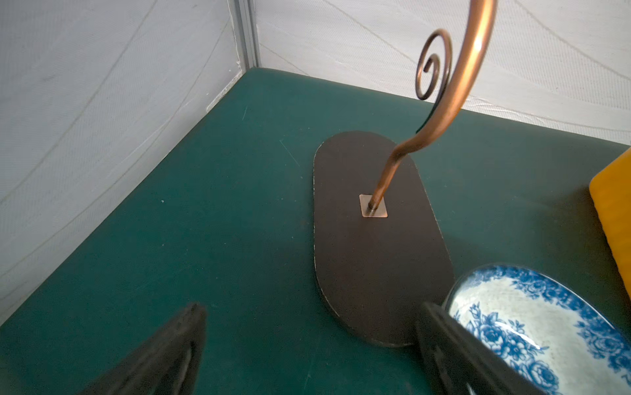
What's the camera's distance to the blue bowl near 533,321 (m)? 0.153 metres.
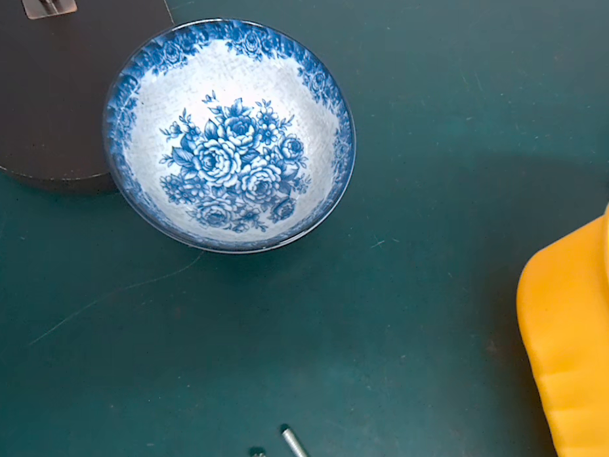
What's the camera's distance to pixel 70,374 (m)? 0.235 metres.
